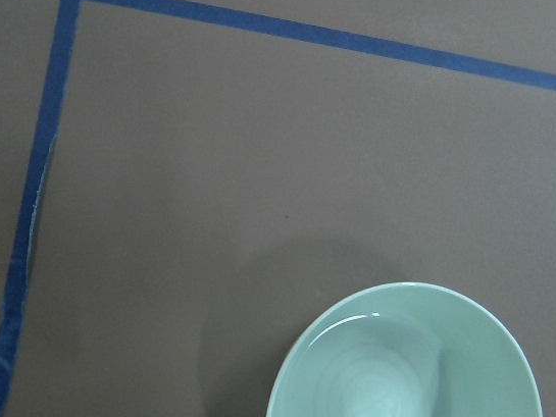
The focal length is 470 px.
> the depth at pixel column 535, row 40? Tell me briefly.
That's 27.6 centimeters.
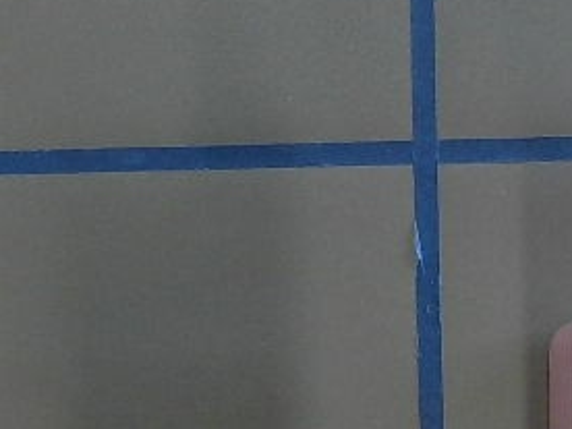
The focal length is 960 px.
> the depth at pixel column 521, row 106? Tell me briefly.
That's 39.3 centimeters.
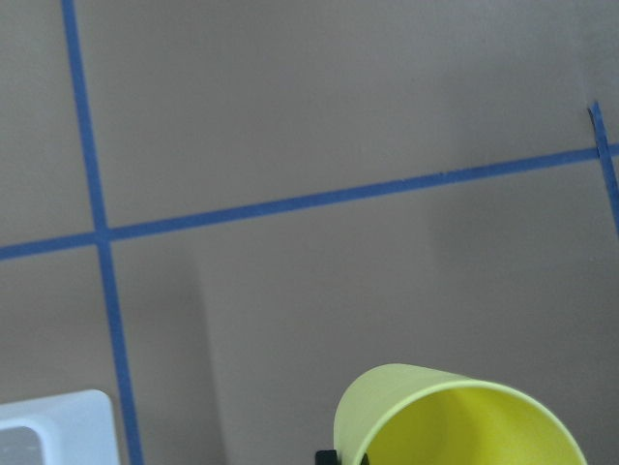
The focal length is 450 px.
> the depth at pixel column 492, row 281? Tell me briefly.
That's 34.7 centimeters.
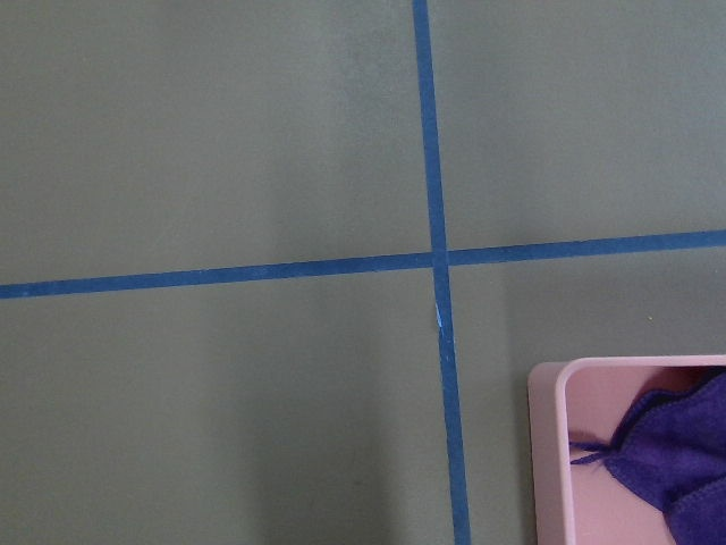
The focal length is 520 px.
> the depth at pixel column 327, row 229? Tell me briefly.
That's 35.5 centimeters.
